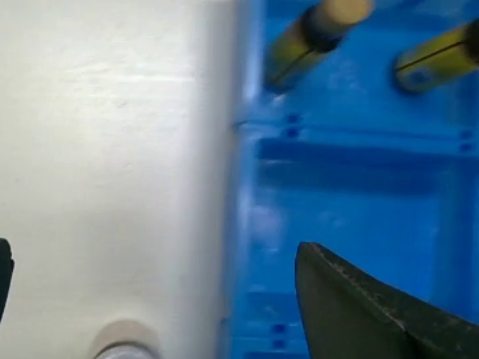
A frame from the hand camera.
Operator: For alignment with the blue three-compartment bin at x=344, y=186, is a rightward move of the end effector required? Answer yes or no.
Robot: Yes
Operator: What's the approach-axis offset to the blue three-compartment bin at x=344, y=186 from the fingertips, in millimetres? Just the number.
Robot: 233
